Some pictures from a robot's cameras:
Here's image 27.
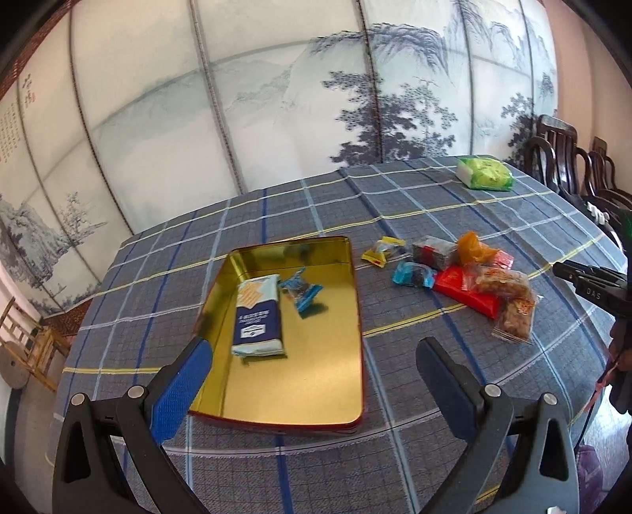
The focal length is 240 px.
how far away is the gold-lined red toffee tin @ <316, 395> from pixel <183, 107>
819 millimetres

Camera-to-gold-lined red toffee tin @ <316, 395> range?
218 millimetres

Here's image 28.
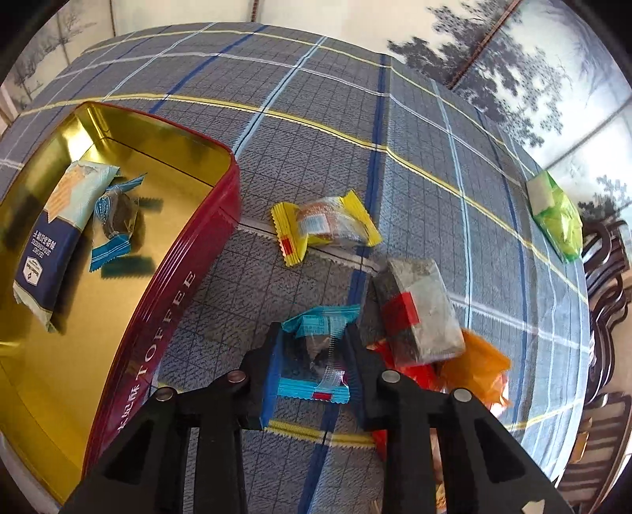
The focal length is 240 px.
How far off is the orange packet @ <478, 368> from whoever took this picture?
106 millimetres

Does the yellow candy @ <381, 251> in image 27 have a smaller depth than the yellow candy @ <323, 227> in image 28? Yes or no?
no

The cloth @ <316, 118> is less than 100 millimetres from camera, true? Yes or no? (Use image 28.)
no

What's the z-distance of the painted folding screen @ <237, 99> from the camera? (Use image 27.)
580 millimetres

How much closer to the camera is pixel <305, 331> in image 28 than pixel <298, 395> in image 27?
108 millimetres

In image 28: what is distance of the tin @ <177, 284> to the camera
95 millimetres

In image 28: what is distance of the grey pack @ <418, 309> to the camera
118 millimetres

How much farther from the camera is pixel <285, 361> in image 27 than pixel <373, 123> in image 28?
50 millimetres

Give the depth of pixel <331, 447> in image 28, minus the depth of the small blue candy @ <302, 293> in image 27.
-189 millimetres

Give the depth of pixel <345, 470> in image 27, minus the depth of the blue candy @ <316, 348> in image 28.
46 millimetres

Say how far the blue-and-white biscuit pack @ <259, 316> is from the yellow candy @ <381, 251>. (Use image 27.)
185 millimetres

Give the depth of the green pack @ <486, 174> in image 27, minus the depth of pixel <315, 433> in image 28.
321 millimetres

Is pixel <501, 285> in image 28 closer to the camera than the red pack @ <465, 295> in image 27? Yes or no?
yes

